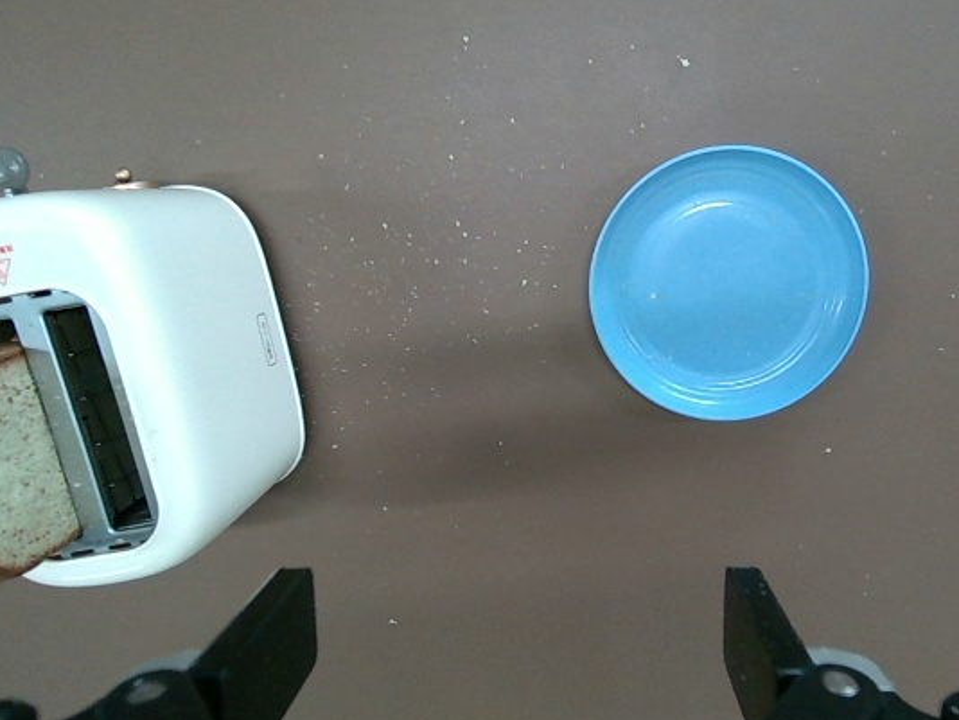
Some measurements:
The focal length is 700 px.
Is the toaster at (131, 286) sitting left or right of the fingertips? Left.
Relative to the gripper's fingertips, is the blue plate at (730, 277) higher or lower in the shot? Higher.
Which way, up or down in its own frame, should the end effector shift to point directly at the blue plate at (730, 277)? Up.
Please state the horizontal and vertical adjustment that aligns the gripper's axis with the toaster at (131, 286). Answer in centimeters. 21.9 cm to the left, 6.2 cm up.
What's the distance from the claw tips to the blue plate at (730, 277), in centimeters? ~38.2 cm.
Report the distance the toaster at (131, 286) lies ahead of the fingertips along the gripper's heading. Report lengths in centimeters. ~20.6 cm.
